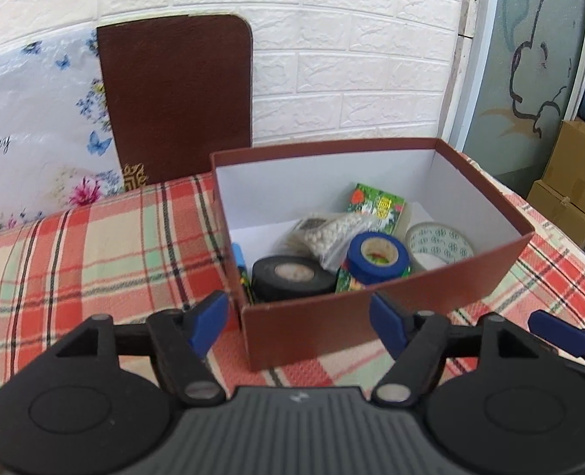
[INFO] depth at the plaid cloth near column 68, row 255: 319 millimeters
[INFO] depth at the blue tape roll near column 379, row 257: 286 millimeters
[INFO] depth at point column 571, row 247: 373 millimeters
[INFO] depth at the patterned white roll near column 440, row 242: 345 millimeters
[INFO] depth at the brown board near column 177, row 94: 384 millimeters
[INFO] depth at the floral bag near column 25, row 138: 305 millimeters
